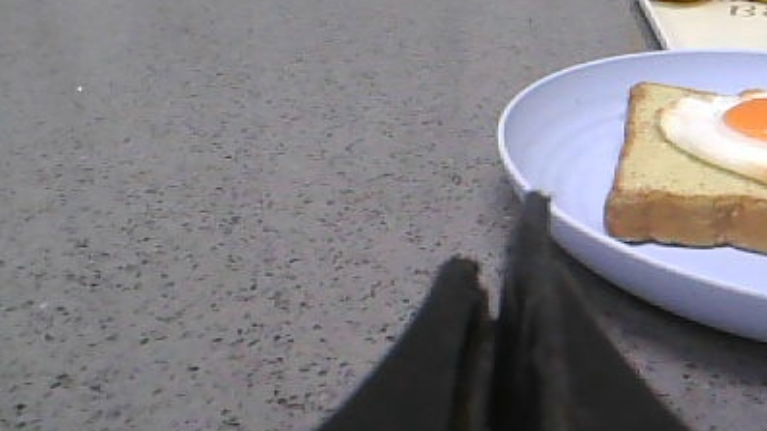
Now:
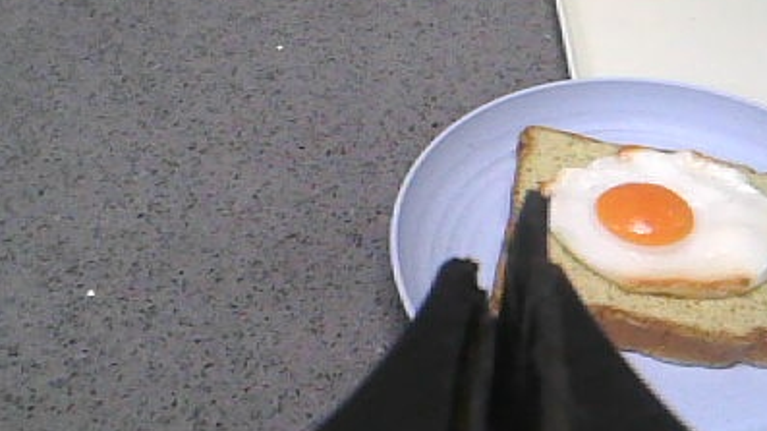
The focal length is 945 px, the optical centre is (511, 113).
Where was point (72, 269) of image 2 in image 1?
[151, 194]
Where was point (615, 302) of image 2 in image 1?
[755, 193]
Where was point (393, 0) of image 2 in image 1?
[487, 37]
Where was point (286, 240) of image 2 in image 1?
[380, 180]
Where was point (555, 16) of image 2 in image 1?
[655, 48]
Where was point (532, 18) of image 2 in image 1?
[631, 48]
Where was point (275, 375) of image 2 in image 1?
[366, 272]
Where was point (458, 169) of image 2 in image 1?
[565, 113]
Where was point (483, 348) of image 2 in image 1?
on the gripper
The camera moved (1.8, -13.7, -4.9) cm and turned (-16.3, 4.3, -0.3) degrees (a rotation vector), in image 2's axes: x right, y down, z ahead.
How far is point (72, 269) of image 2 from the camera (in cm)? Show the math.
Match in image 1: (151, 194)
Lens distortion: small
Without the rotation = (151, 194) rotated by (16.3, -4.3, 0.3) degrees = (60, -82)
Disparity in y = -82 − 269 = -351 px
Pixels from centre = -82 − 113 = -195 px
Depth = (focal length × move down − pixels from centre × move ahead) / disparity = (945 × (-13.7) − (-195) × (-4.9)) / (-351) = (-12946.5 − 955.5) / (-351) = -13902 / (-351) = 39.6 cm
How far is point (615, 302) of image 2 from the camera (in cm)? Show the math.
Match in image 1: (755, 193)
Lens distortion: small
Without the rotation = (755, 193) rotated by (16.3, -4.3, 0.3) degrees = (684, -77)
Disparity in y = -77 − 302 = -379 px
Pixels from centre = -77 − 113 = -190 px
Depth = (focal length × move down − pixels from centre × move ahead) / disparity = (945 × (-13.7) − (-190) × (-4.9)) / (-379) = (-12946.5 − 931) / (-379) = -13877.5 / (-379) = 36.6 cm
